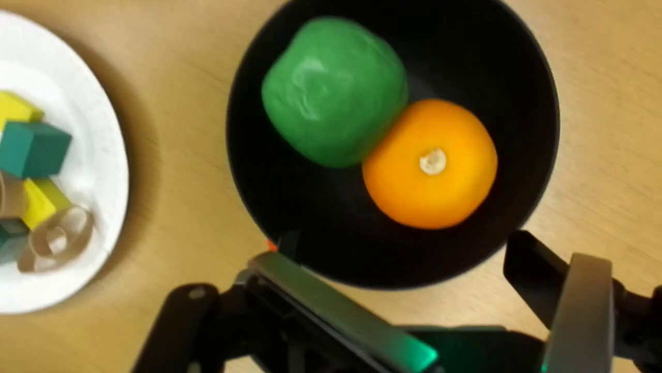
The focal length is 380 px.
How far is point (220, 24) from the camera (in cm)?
27.5
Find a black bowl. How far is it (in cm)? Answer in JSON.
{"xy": [310, 207], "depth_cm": 25.9}
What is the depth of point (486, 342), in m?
0.090
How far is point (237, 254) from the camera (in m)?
0.292
